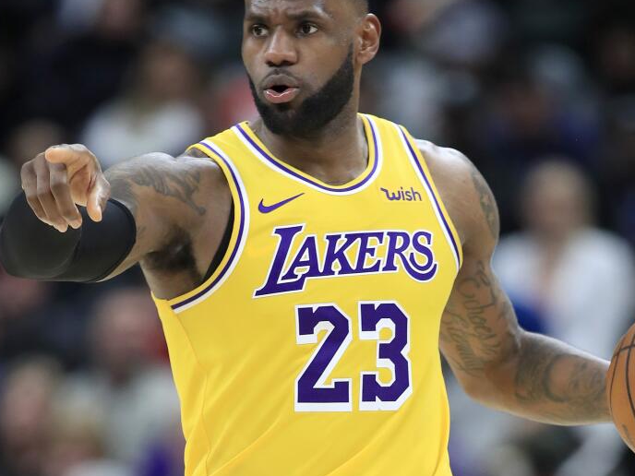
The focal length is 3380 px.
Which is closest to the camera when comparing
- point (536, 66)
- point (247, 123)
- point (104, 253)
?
point (104, 253)

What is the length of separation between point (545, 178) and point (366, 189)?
9.86 metres

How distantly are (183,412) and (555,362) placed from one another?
58.6 inches

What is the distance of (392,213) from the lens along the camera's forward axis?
31.3ft

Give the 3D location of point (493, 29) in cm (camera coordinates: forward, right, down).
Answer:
(2311, 120, -143)

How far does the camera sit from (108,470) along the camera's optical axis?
19.4 metres

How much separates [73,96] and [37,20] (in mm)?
1577

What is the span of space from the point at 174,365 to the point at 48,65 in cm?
1493

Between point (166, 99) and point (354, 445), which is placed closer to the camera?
point (354, 445)

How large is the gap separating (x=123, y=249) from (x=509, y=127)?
13.2 meters

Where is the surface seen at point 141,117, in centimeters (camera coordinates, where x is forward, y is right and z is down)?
(2275, -118, -81)

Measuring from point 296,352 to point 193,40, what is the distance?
14.7 metres

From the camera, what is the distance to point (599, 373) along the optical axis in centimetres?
1038

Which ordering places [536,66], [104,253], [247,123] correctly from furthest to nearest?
[536,66] > [247,123] > [104,253]

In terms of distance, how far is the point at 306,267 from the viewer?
9.13 meters

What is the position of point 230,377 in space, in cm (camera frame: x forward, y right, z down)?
(918, -24, 38)

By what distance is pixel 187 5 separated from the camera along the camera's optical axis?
2426cm

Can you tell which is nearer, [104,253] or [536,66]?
[104,253]

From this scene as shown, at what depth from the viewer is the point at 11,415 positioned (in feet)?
65.7

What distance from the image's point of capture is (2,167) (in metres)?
23.7

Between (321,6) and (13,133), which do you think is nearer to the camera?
(321,6)

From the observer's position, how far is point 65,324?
2136 cm

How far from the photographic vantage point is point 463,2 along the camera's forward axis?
2309cm
